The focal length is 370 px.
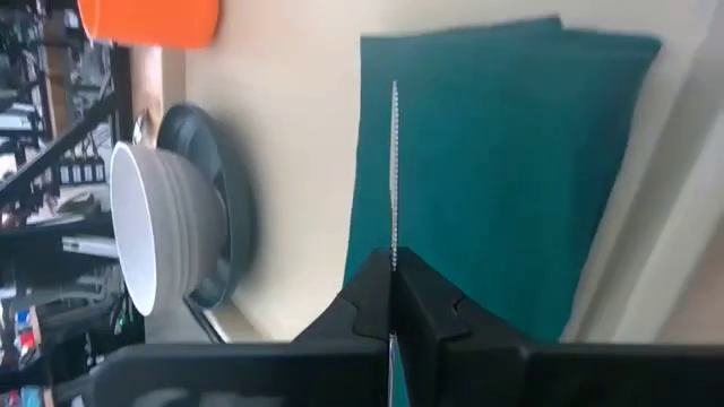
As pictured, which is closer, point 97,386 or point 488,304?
point 97,386

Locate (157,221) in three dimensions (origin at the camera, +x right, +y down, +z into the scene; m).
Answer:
(-0.150, 0.015, 0.271)

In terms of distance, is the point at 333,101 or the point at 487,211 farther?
the point at 333,101

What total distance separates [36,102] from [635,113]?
6.347ft

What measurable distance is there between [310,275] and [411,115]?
0.15 meters

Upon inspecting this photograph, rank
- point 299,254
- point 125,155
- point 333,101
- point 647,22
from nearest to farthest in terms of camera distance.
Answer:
point 647,22
point 333,101
point 299,254
point 125,155

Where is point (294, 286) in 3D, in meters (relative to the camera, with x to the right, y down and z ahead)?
(-0.050, 0.066, 0.284)

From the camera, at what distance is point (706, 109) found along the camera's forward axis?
0.311 ft

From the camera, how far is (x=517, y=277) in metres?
0.14

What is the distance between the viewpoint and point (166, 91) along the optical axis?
0.40 meters

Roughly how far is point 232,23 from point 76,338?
2.204ft

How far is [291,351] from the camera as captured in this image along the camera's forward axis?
3.4 cm

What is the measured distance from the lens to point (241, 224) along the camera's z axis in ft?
0.95

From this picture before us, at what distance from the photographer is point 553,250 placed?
0.13 metres

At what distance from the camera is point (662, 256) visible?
0.330 ft

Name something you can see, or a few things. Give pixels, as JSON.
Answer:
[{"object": "knife", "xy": [394, 170]}]

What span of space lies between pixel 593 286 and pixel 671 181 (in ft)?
0.13

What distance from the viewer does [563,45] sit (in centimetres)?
11.9
